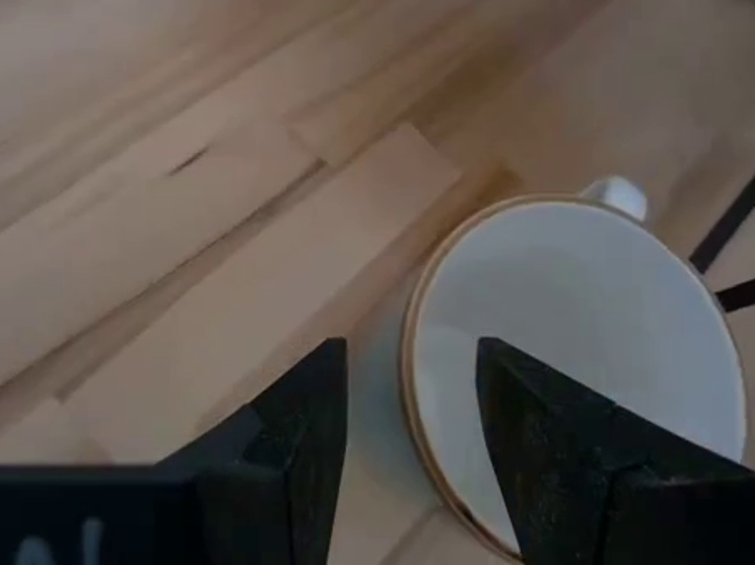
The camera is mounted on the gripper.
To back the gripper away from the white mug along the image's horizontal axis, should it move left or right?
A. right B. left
B.
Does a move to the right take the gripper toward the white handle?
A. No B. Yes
B.
